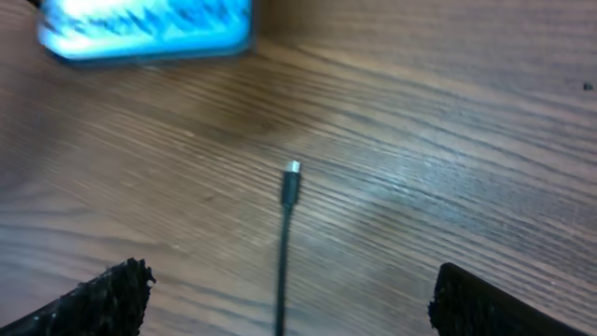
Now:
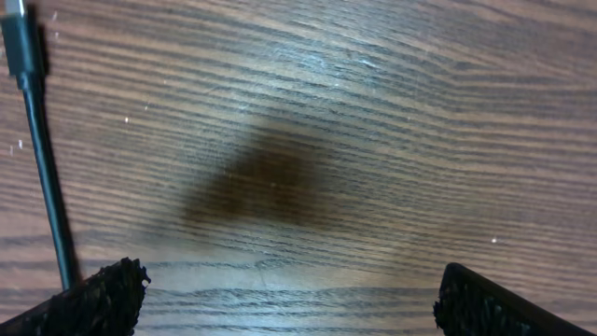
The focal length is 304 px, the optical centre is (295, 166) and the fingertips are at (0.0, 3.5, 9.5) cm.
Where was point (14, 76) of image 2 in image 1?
[281, 203]
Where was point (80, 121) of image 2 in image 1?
[307, 235]
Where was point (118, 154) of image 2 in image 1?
[323, 261]
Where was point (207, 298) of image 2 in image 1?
out of view
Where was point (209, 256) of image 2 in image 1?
out of view
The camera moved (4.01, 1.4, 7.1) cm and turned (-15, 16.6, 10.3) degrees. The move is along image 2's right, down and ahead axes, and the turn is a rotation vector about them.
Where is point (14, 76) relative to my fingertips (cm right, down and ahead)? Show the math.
Match in image 1: (281, 203)
Lens distortion: small
Without the rotation = (281, 203) rotated by (15, -16.6, -10.3) degrees = (189, 133)
Shift in x = 189 - 14 = 175 px
Pixels from centre = 189 - 295 = -106 px
Depth = (focal length * move right - pixels from centre * move ahead) / shift = (304 * 4.01 - (-106) * 7.1) / 175 = (1219.04 - (-752.6)) / 175 = 1971.64 / 175 = 11.3 cm
Right of the camera: about -10.6 cm
Down from the camera: about -3.4 cm
From the fingertips = (right, down, depth) - fingertips = (-10.6, -3.4, 11.3) - (0.0, 3.5, 9.5) = (-10.6, -6.9, 1.8) cm
Between the fingers? no
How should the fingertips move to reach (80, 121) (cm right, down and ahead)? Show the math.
Match in image 1: (307, 235)
Lens distortion: small
Without the rotation = (307, 235) rotated by (15, -16.6, -10.3) degrees = (223, 160)
Shift in x = 223 - 80 = 143 px
Pixels from centre = 223 - 295 = -72 px
Depth = (focal length * move right - pixels from centre * move ahead) / shift = (304 * 4.01 - (-72) * 7.1) / 143 = (1219.04 - (-511.2)) / 143 = 1730.24 / 143 = 12.1 cm
Right of the camera = (x - centre x) * depth / focal length = (80 - 295) * 12.1 / 304 = -8.6 cm
Down from the camera = (y - centre y) * depth / focal length = (121 - 166) * 12.1 / 304 = -1.8 cm
From the fingertips = (right, down, depth) - fingertips = (-8.6, -1.8, 12.1) - (0.0, 3.5, 9.5) = (-8.6, -5.3, 2.6) cm
Between the fingers? no
